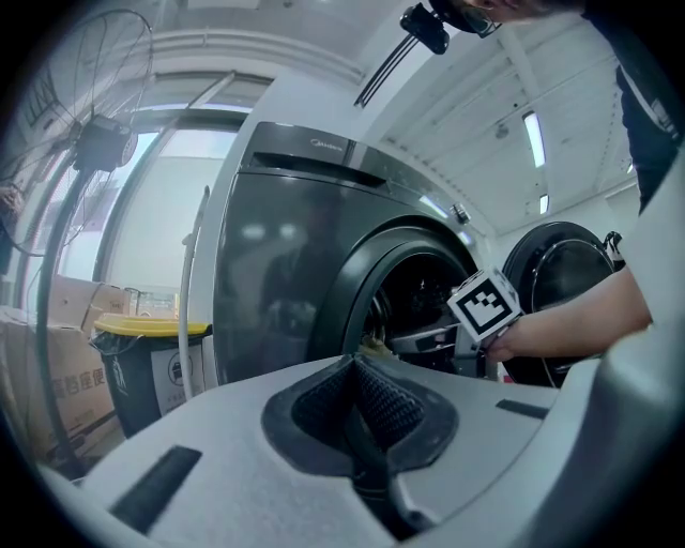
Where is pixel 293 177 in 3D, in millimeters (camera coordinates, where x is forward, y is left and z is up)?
(156, 55, 107)

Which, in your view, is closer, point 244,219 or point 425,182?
point 244,219

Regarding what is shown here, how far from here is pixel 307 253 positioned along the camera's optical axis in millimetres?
145

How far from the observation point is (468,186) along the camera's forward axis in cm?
251.9

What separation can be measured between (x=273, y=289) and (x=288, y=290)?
12mm

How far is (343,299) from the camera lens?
15.3 centimetres

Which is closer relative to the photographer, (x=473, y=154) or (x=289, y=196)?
(x=289, y=196)

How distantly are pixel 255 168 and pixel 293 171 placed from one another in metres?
0.043

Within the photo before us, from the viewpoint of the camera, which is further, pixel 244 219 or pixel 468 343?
pixel 468 343

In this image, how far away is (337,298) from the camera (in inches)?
5.93

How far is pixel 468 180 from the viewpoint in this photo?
2350 millimetres

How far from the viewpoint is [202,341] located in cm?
46.4

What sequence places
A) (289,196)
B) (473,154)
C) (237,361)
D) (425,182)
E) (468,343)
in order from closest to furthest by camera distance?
(237,361), (289,196), (468,343), (425,182), (473,154)

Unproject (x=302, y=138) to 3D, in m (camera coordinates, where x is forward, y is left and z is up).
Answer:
(0.182, 0.059, 0.191)

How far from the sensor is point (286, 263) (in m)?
0.135

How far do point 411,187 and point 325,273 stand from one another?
0.766 ft

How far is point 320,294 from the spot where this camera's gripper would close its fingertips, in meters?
0.056

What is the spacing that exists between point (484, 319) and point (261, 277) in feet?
0.797

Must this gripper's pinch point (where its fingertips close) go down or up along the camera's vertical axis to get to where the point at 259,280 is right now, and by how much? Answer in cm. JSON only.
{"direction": "up", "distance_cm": 4.9}

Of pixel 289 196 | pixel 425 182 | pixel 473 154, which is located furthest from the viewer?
pixel 473 154

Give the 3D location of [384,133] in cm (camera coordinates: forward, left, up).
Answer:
(144.4, -45.1, 160.0)

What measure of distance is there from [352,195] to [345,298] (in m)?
0.122

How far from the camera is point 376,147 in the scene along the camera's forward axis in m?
1.665

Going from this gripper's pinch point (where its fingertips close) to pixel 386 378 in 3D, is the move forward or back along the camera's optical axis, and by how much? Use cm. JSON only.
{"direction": "back", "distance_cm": 3.4}

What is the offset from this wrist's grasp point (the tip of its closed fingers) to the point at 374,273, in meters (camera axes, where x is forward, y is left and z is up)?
(0.071, -0.025, 0.055)

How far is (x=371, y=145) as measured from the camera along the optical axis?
5.268 feet

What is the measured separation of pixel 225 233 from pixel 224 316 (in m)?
0.070
